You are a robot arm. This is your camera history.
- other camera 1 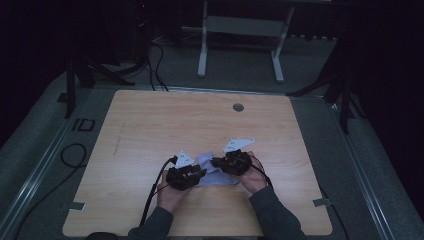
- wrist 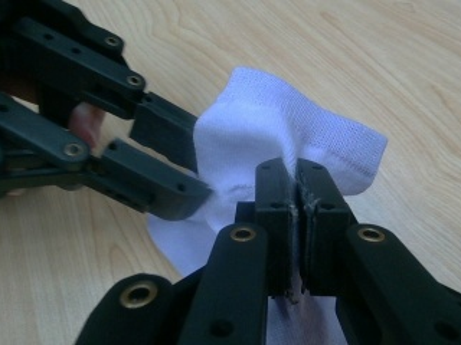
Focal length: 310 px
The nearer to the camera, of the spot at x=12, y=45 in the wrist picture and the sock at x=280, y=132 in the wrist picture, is the sock at x=280, y=132 in the wrist picture.
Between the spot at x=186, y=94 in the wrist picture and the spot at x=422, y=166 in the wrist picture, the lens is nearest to the spot at x=422, y=166 in the wrist picture.
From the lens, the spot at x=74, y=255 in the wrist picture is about 7.2 in away.
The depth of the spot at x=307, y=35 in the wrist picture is 9.9 in.
